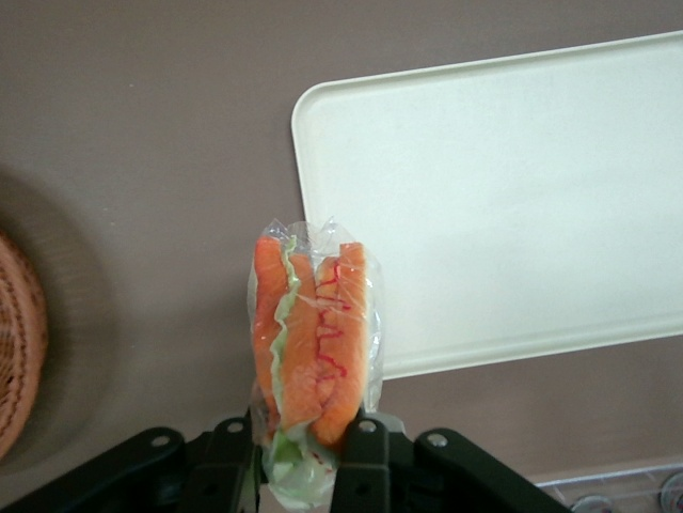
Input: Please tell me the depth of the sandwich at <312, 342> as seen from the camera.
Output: 13.7 centimeters.
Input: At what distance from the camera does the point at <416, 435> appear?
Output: 39.8 centimeters.
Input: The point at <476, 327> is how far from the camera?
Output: 38.5 centimeters.
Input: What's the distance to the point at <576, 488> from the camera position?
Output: 40.7 centimeters.
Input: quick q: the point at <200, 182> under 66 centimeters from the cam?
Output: Yes.
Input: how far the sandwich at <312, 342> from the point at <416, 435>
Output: 30.8 centimeters.
